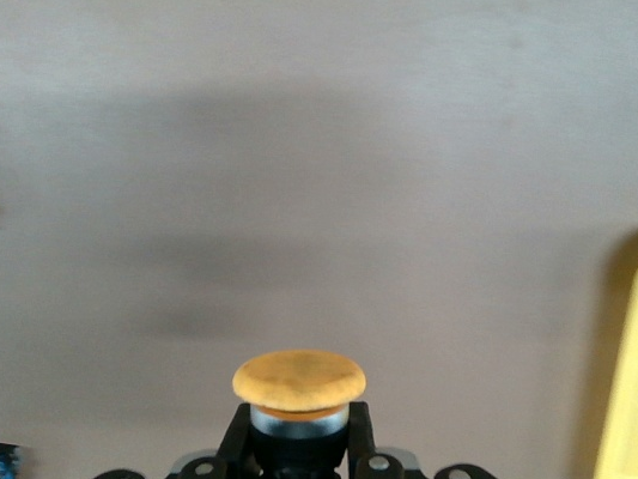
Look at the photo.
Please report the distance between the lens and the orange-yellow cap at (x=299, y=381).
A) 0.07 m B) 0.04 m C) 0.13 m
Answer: C
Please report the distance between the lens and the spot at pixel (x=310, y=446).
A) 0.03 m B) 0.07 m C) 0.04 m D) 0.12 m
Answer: D
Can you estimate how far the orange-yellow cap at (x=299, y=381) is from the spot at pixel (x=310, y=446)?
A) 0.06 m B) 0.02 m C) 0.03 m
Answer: B
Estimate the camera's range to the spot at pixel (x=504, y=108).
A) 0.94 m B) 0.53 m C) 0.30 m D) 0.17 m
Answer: C
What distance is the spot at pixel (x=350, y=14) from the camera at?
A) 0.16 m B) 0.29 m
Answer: B
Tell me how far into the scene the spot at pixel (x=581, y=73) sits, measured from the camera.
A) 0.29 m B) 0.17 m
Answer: A
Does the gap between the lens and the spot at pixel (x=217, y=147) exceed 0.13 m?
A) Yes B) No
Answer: A
